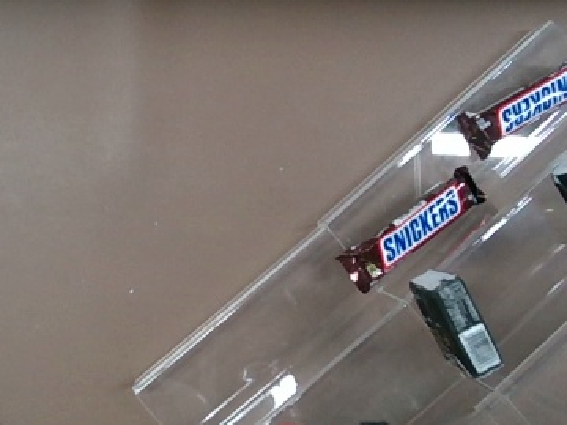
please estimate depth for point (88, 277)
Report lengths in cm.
Approximately 57.1 centimetres.
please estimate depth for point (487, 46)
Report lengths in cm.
Approximately 63.1 centimetres.
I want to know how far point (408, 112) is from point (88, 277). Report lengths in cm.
Approximately 34.4 centimetres.
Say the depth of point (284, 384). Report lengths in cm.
Approximately 58.1 centimetres.
